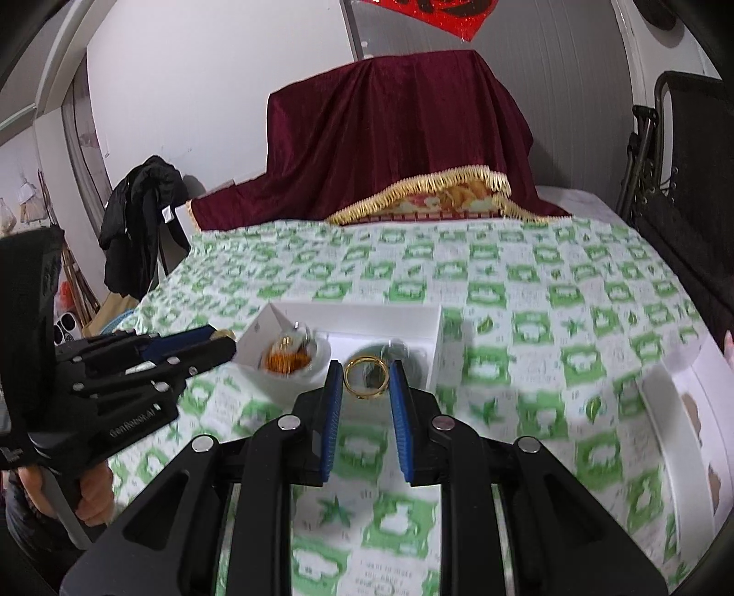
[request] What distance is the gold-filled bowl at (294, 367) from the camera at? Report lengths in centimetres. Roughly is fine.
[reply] ~25 centimeters
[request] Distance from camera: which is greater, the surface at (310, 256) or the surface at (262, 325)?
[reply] the surface at (310, 256)
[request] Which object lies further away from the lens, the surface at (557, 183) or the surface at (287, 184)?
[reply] the surface at (557, 183)
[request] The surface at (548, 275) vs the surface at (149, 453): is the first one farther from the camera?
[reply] yes
